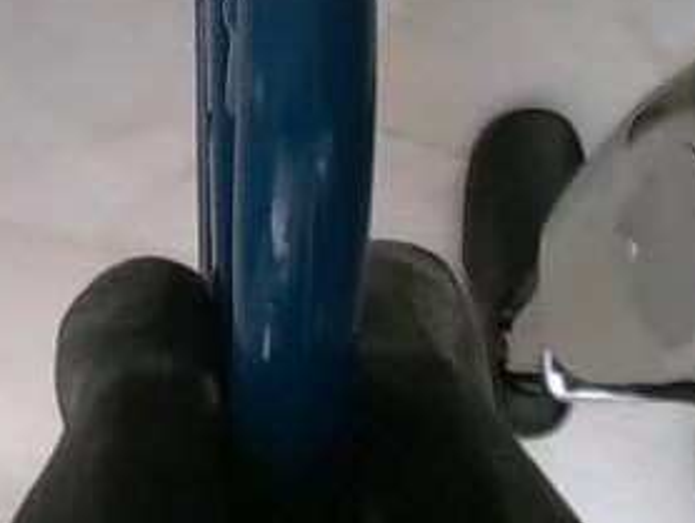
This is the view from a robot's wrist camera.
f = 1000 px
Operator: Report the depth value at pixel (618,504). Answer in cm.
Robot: 66.3 centimeters
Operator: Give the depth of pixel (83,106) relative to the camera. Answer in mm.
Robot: 612 millimeters
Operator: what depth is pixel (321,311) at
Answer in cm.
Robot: 6.8 centimeters
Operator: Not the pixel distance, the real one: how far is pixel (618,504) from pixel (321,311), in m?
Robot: 0.637 meters
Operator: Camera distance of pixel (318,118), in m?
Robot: 0.066 meters
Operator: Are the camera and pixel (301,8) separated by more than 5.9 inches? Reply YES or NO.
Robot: NO
